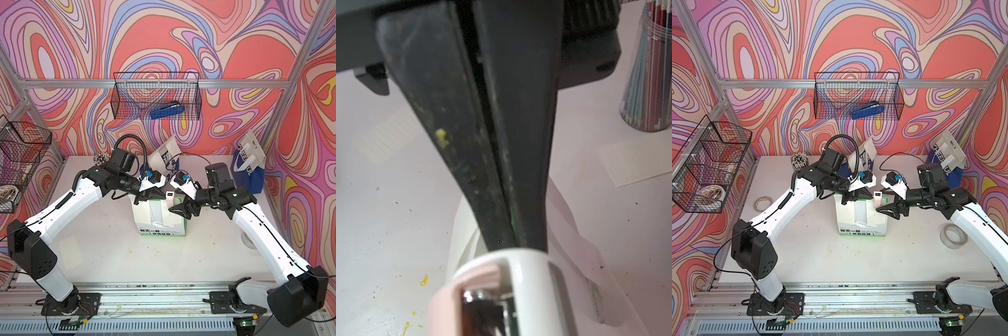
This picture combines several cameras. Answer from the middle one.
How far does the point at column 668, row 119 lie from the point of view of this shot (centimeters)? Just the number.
50

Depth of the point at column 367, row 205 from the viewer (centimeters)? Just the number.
48

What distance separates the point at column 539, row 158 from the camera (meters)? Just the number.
0.10

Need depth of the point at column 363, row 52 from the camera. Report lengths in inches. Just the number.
4

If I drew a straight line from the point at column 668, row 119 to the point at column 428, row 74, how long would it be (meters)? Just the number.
0.48

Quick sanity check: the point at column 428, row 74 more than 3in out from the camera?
Yes

